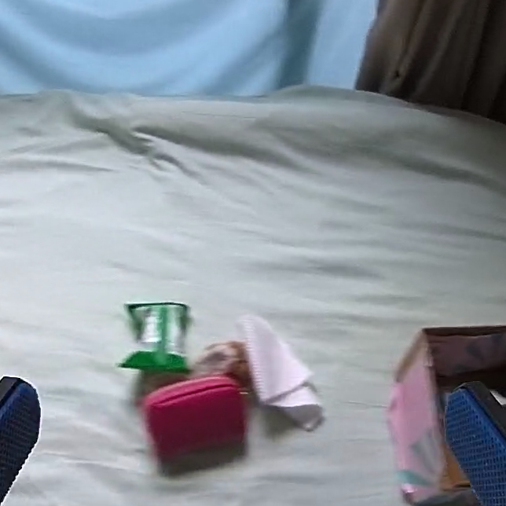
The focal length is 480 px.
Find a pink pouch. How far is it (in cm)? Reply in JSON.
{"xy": [188, 416], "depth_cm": 48.6}
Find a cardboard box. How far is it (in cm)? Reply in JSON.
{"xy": [489, 355], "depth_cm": 52.8}
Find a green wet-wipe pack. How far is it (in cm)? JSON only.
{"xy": [158, 323], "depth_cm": 58.7}
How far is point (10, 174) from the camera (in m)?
0.774
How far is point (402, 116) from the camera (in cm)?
87.4
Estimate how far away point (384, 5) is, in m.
0.757
